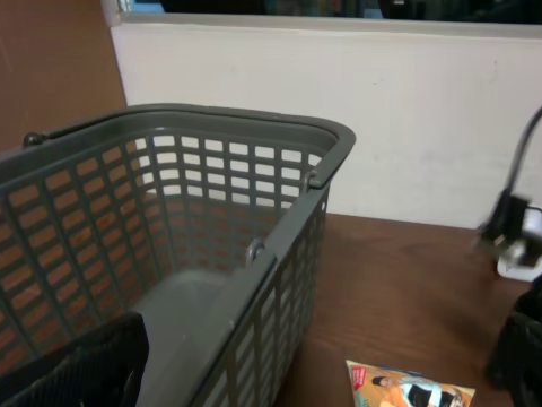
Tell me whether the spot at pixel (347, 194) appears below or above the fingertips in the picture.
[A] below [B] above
B
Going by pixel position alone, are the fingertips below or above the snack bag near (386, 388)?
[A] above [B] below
A
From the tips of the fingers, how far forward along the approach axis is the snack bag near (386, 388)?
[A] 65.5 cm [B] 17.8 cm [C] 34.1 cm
B
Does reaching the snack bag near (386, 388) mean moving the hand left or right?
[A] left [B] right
B
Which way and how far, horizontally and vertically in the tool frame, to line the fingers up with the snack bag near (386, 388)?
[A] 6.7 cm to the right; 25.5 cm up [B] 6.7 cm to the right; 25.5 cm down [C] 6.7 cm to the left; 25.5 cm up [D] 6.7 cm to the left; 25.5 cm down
B
